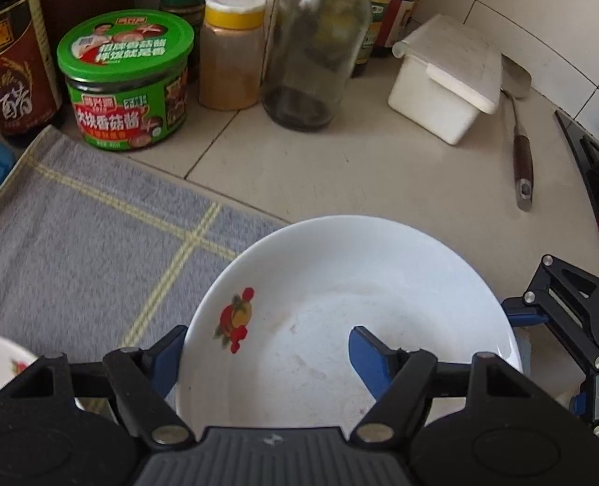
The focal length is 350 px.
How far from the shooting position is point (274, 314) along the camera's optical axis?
0.525 feet

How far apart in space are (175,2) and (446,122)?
0.882 ft

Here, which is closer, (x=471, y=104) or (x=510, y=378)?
(x=510, y=378)

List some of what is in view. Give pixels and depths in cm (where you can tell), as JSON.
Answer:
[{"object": "vinegar bottle", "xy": [3, 39]}, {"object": "grey checked cloth", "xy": [81, 235], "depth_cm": 19.1}, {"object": "white deep plate", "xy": [347, 310], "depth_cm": 17.4}]

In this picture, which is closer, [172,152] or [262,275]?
[262,275]

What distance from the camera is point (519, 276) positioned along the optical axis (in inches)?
10.30

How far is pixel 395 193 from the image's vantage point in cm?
27.2

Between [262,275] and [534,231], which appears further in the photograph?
[534,231]

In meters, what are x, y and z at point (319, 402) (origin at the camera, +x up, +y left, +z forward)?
(-0.073, -0.010, 0.148)

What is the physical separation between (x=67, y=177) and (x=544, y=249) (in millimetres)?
426

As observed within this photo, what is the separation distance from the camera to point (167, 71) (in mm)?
200

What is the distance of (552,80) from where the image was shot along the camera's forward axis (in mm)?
521

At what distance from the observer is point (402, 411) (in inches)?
2.65

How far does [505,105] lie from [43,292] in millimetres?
595

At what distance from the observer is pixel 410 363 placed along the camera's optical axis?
0.299ft

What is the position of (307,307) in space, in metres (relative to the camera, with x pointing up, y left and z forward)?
(-0.031, -0.004, 0.168)

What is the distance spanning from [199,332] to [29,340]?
11.8cm

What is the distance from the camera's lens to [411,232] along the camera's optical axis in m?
0.174
